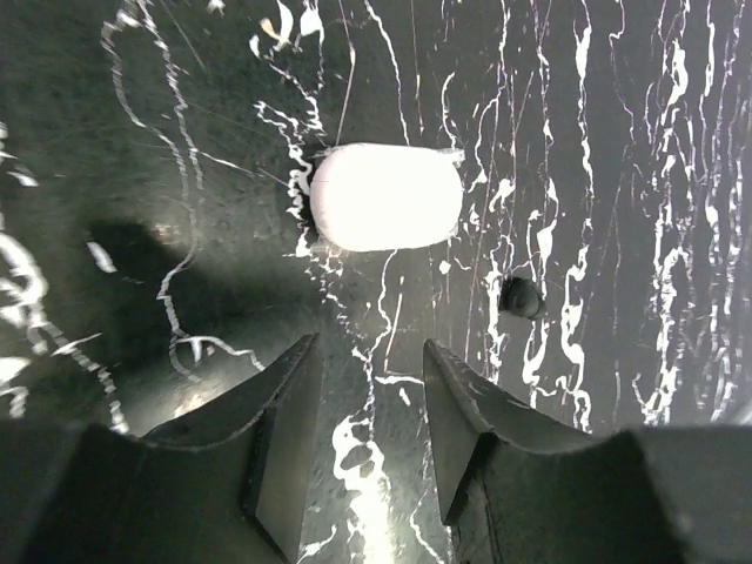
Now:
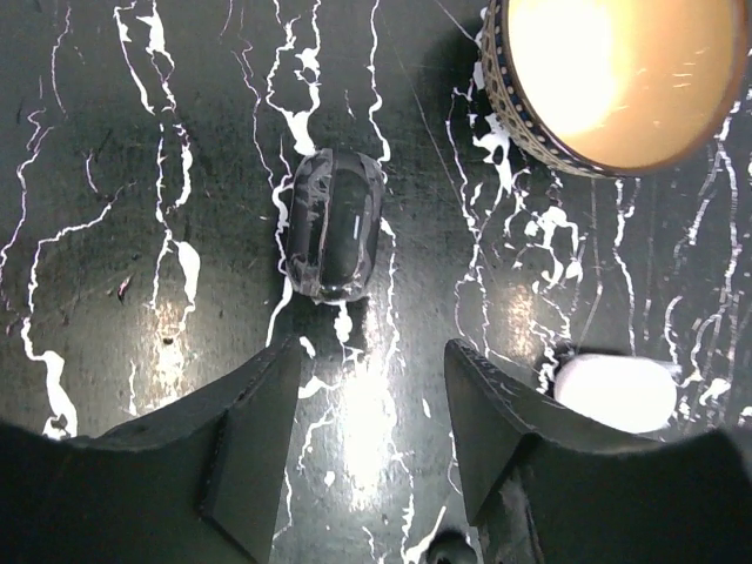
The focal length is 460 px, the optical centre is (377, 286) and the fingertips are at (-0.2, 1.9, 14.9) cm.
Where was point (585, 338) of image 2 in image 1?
[344, 128]
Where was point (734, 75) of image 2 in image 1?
out of view
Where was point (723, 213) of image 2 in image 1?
out of view
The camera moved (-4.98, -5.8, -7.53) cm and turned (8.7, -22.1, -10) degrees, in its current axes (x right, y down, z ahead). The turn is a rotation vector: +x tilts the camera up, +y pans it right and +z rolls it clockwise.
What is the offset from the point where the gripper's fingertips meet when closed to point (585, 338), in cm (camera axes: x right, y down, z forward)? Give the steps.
Match in image 1: (344, 128)
Lens distortion: small
With the camera's turn undone = (344, 128) rotated by (-8.7, 22.1, 10) degrees = (547, 209)
Disparity in y = 209 - 338 = -129 px
Pixels from centre = 209 - 286 = -77 px
Depth = (focal length * move down - pixels from centre * move ahead) / disparity = (460 * (-5.8) - (-77) * (-7.53)) / (-129) = (-2668 - 579.81) / (-129) = -3247.81 / (-129) = 25.2 cm
Right of the camera = (x - centre x) * depth / focal length = (585 - 377) * 25.2 / 460 = 11.4 cm
Down from the camera = (y - centre y) * depth / focal length = (338 - 286) * 25.2 / 460 = 2.8 cm
Offset = (right, down, depth) - fingertips = (11.4, 2.8, 25.2) - (-0.2, 1.9, 14.9) = (11.6, 0.9, 10.3) cm
Between the fingers? no
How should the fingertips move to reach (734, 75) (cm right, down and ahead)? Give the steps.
Match in image 1: out of view, so can't triangulate
Depth ~ 18.8 cm
Right of the camera ~ 14.8 cm
Down from the camera ~ -8.7 cm
Offset = (right, down, depth) - fingertips = (14.8, -8.7, 18.8) - (-0.2, 1.9, 14.9) = (15.0, -10.6, 3.9) cm
Between the fingers? no
